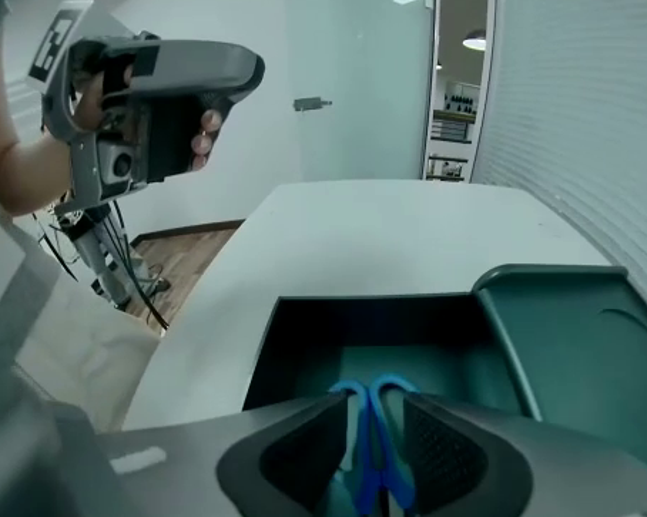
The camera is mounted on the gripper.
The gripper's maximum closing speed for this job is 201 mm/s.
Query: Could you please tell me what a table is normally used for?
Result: It is normally used as a flat surface for putting things on.
Query: the depth at the surface at 324,128 in inches? Round it. Answer in JSON.
Result: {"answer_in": 57}
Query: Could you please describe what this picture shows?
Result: A gripper holds a blue-handled tool over an open dark green container on a white table, while a hand at the left holds another grey handheld device.
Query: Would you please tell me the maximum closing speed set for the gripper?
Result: 201 mm/s
